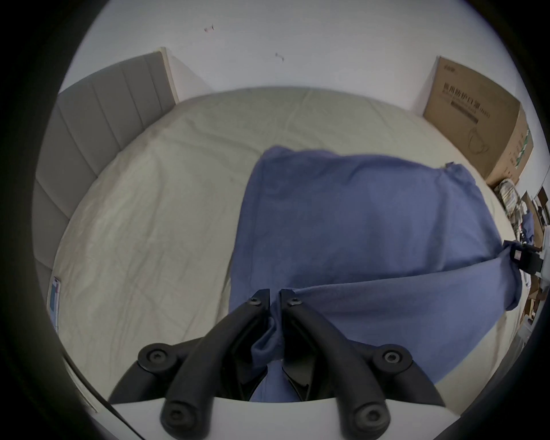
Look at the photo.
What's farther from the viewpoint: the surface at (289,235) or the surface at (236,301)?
The surface at (289,235)
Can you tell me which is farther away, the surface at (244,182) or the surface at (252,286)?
The surface at (244,182)
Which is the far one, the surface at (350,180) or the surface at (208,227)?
The surface at (350,180)
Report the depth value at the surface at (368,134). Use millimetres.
302 mm
